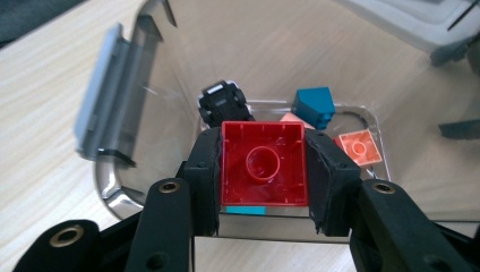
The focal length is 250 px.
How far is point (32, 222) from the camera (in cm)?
23.0
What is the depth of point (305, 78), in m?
0.290
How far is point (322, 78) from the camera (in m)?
0.290
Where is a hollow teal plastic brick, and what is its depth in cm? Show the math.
Position in the image: (314, 107)
Edges: (292, 108), (334, 108)
Apparent size = 334 - 292 = 42 px
Physical size ~ 4.1 cm
Distance = focal length * physical size / apparent size = 250 * 4.1 / 42 = 24.4 cm
